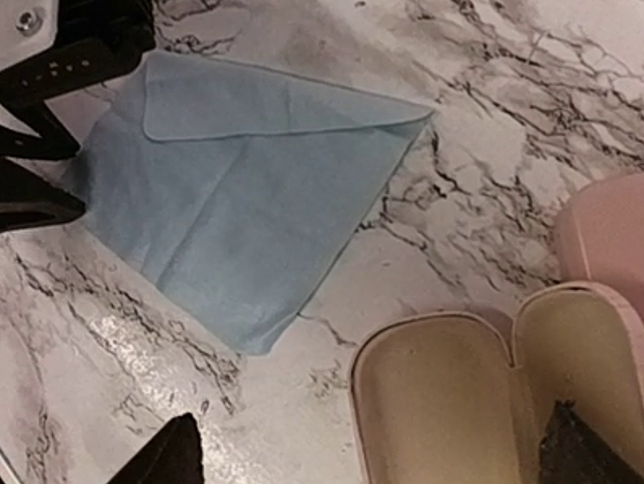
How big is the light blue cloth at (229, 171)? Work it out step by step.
True size ≈ 10.9 cm
Edge pixels: (155, 281), (293, 78)
Size in the image = sqrt((293 - 155)^2 + (281 - 78)^2) = 245 px
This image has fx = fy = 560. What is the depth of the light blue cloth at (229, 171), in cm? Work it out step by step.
Depth = focal length * true size / size in the image = 560 * 10.9 / 245 = 24.9 cm
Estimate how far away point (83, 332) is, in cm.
22.0
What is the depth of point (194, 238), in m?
0.23
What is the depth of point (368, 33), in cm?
25.7
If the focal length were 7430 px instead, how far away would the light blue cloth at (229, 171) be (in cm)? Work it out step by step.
Depth = focal length * true size / size in the image = 7430 * 10.9 / 245 = 330.6 cm
